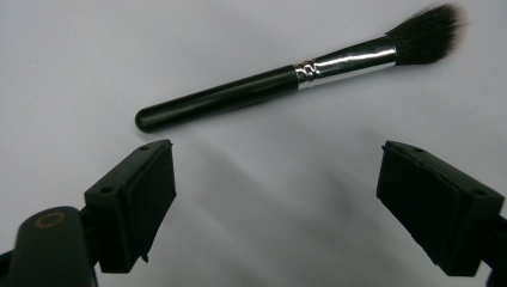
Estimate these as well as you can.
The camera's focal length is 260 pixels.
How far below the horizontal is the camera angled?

79 deg.

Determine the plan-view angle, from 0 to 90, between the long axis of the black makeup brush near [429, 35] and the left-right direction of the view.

20 deg.

